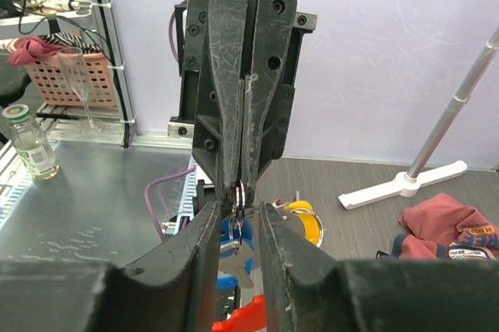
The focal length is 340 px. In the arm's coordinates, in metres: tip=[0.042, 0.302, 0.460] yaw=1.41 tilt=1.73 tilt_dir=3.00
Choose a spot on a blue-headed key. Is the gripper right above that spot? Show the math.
Blue-headed key: pixel (230, 235)
Where the gripper would land: (239, 209)
Error right in the image ≈ -0.002 m
Error up in the image ≈ -0.003 m
Image right, in the arm's axes = (cos(yaw), sin(yaw)) = (cos(1.41), sin(1.41)) = (0.160, 0.987)
Image up, in the arm's axes = (-sin(yaw), cos(yaw)) = (-0.987, 0.160)
Move = error right × image right + error up × image up = -0.002 × (0.160, 0.987) + (-0.003) × (-0.987, 0.160) = (0.003, -0.002) m
Goal = tip + move = (0.042, 0.302) + (0.003, -0.002) = (0.045, 0.300) m
Distance to move = √(0.003² + (-0.002)²) = 0.004 m
Lined up (within 0.02 m)? 0.004 < 0.02, so yes
